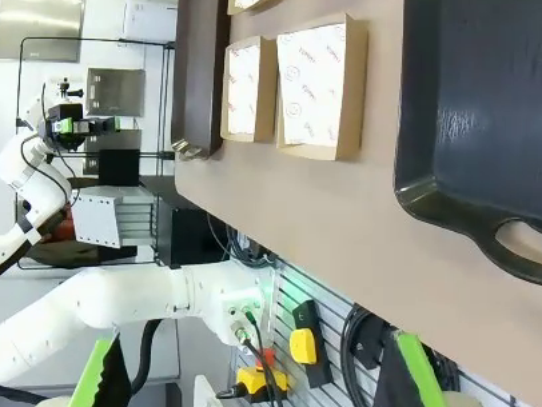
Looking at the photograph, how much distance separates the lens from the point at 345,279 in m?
0.502

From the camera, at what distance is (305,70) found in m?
0.530

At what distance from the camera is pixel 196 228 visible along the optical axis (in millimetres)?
1766

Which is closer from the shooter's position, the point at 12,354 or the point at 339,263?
the point at 339,263

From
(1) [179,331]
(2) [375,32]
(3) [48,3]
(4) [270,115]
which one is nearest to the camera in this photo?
(2) [375,32]

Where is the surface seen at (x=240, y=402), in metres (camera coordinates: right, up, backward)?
(-0.064, -0.441, -1.014)

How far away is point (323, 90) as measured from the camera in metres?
0.506

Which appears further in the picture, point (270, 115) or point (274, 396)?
point (274, 396)

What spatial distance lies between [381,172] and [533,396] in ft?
0.800

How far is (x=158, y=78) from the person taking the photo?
417.2cm

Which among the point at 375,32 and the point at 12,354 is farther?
the point at 12,354

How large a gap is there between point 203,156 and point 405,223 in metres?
0.517

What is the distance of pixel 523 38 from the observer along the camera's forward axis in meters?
0.288

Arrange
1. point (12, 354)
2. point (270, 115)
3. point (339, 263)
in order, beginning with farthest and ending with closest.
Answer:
point (12, 354), point (270, 115), point (339, 263)

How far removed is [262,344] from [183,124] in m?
0.503

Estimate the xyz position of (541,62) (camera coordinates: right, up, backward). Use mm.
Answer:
(179, 93, -277)

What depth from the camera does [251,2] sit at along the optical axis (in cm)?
66.6

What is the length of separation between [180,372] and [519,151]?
4568 mm

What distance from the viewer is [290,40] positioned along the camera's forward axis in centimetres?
54.0

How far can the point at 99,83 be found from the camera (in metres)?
3.988

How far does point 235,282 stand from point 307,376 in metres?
0.265

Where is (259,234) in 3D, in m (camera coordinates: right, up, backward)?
(-0.016, -0.044, -0.699)

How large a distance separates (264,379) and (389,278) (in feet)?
1.852
